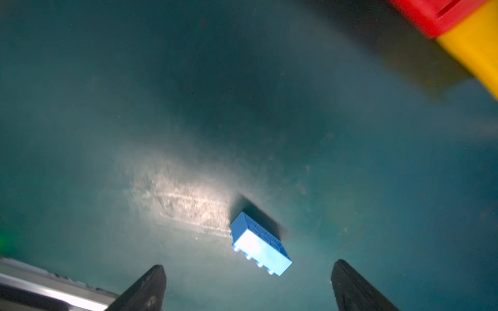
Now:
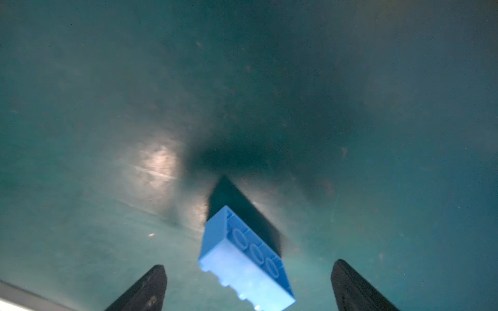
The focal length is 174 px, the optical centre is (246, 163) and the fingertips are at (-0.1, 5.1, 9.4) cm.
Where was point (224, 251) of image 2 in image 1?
[247, 237]
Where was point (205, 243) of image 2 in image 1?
[234, 235]
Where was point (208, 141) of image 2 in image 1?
[228, 175]
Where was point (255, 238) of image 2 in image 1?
[262, 230]
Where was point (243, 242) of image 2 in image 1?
[256, 231]
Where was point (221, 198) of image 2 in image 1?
[238, 207]
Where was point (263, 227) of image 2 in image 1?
[266, 221]
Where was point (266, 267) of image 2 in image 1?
[272, 245]
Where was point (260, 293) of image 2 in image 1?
[270, 260]
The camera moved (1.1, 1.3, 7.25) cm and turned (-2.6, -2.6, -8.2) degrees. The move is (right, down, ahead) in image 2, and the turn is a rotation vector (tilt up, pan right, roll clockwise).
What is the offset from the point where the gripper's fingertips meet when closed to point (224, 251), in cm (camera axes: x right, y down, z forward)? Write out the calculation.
Match in image 1: (247, 237)
Lens distortion: small, but non-square pixels can throw off triangulation
Depth by eye ~ 9.1 cm
Right of the camera ~ -1.2 cm
Down from the camera ~ 4.3 cm
Offset = (right, down, depth) - fingertips = (-1.2, 4.3, 9.1) - (-0.1, 5.1, 9.4) = (-1.1, -0.8, -0.3) cm
Would closing now pinch that exact spot? yes
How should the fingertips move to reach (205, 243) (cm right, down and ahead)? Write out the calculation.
Match in image 1: (234, 235)
Lens distortion: small
Without the rotation = (234, 235) rotated by (2.6, 2.6, 8.2) degrees = (233, 224)
Disparity in x = 233 - 205 = 28 px
Pixels from centre = 233 - 246 = -13 px
Depth = (focal length * move right - pixels from centre * move ahead) / disparity = (174 * 1.1 - (-13) * 7.25) / 28 = (191.4 - (-94.25)) / 28 = 285.65 / 28 = 10.2 cm
Right of the camera ~ -2.4 cm
Down from the camera ~ 4.4 cm
Offset = (right, down, depth) - fingertips = (-2.4, 4.4, 10.2) - (-0.1, 5.1, 9.4) = (-2.3, -0.7, 0.8) cm
Would closing now pinch that exact spot? maybe
